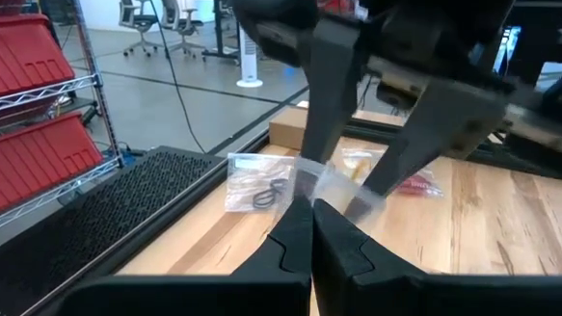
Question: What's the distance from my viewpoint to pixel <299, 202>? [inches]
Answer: Its depth is about 4.0 inches.

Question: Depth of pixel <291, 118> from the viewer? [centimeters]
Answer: It's about 66.9 centimeters away.

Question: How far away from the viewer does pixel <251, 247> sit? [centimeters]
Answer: Depth: 41.0 centimeters.

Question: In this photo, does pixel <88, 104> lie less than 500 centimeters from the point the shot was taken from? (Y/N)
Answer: Y

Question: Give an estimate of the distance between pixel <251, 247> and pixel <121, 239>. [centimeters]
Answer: Roughly 16.5 centimeters in a straight line.

